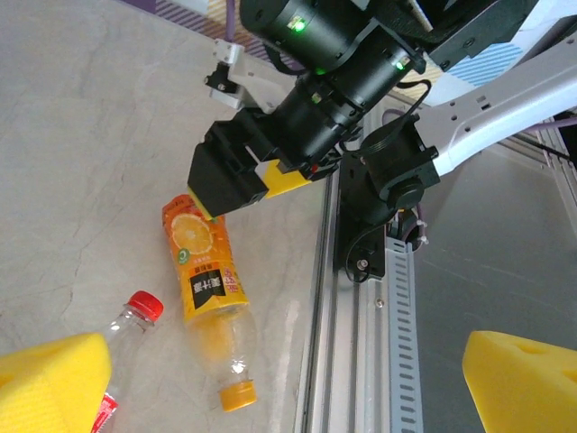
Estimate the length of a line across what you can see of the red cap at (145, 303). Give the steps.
True size ≈ 2.9 cm
Edges: (133, 294), (160, 314)
Size in pixels = √((160 − 133)² + (314 − 294)²) = 34 px
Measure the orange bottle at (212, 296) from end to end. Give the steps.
True size ≈ 19.9 cm
Edges: (186, 194), (241, 406)
Size in pixels = √((241 − 186)² + (406 − 194)²) = 219 px
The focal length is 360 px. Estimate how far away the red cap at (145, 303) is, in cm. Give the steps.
Distance = focal length × true size ÷ size in pixels = 360 × 2.9 ÷ 34 = 30.7 cm
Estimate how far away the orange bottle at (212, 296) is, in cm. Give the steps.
Distance = focal length × true size ÷ size in pixels = 360 × 19.9 ÷ 219 = 32.7 cm
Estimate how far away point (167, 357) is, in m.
0.33
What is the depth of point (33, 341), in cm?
29.9
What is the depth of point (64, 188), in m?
0.37
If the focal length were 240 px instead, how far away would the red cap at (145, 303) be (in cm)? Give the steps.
Distance = focal length × true size ÷ size in pixels = 240 × 2.9 ÷ 34 = 20.5 cm
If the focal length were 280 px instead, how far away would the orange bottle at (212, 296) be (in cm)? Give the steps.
Distance = focal length × true size ÷ size in pixels = 280 × 19.9 ÷ 219 = 25.4 cm
